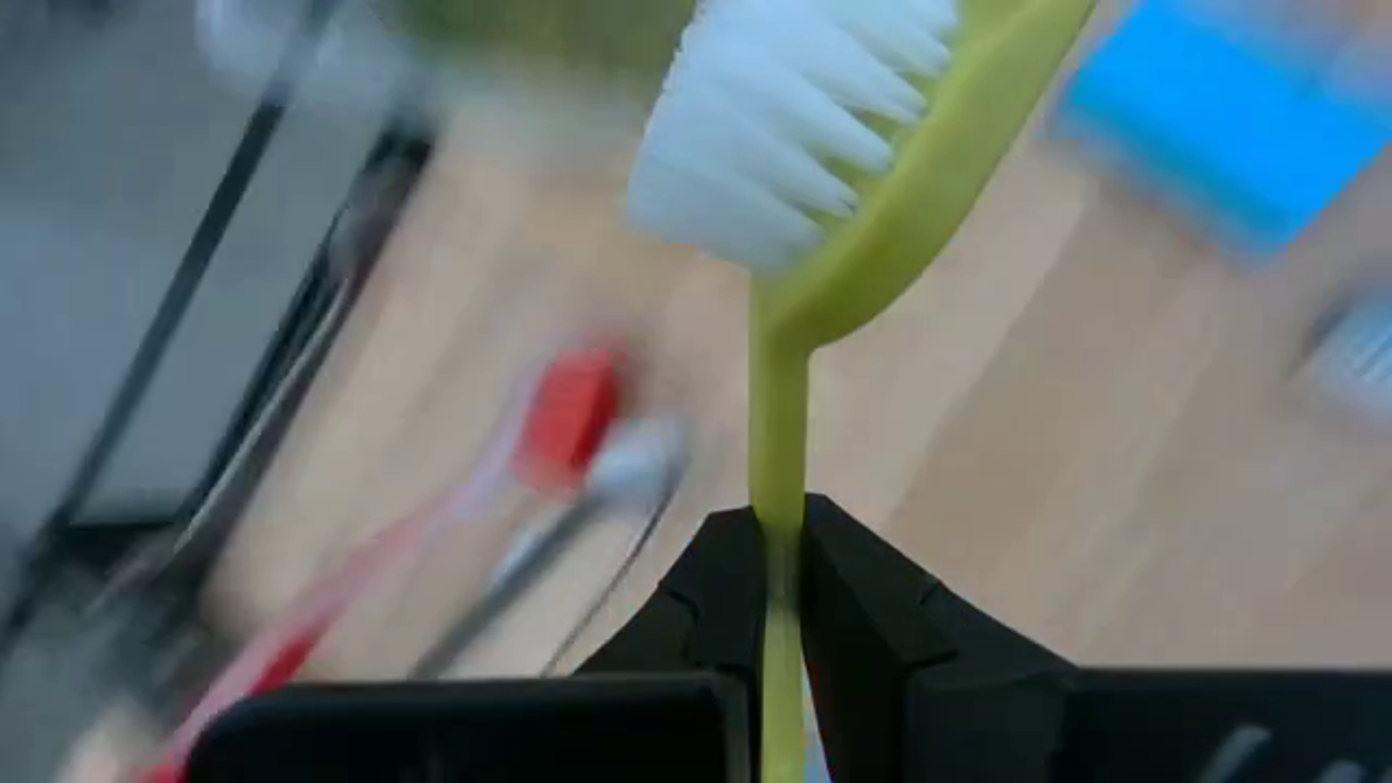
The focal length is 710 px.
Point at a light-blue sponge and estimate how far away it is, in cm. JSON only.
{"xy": [1225, 120], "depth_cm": 26.3}
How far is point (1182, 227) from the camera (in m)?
0.279
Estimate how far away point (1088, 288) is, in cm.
28.8
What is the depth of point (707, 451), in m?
0.330
